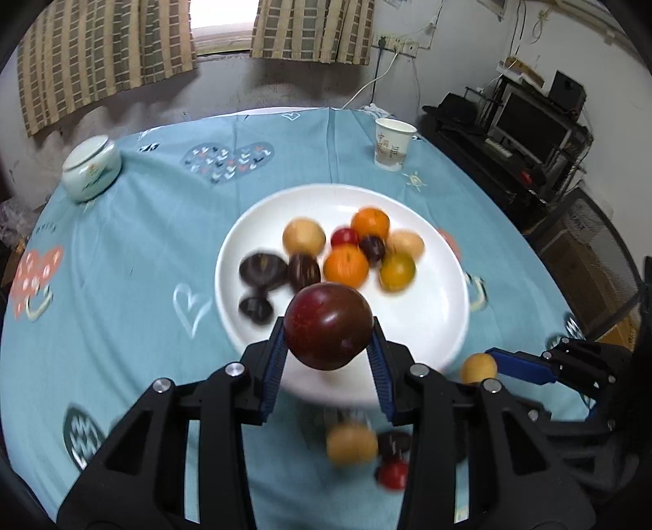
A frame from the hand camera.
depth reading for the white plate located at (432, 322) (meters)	0.238
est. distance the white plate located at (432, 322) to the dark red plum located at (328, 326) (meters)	0.184
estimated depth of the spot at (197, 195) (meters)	0.317
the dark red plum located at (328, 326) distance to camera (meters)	0.096
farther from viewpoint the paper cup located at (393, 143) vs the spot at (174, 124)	spot at (174, 124)
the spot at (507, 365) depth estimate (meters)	0.126
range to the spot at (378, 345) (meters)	0.099
